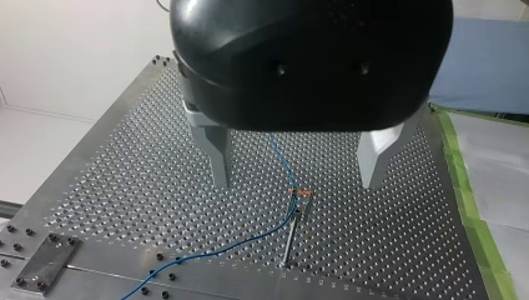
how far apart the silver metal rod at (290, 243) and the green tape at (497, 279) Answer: 14.5 in
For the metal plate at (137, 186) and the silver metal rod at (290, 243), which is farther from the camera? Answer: the metal plate
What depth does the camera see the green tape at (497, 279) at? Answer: 25.4 in
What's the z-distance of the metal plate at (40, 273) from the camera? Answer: 21.7 in
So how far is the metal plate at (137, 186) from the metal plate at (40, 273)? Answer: 8.4 in
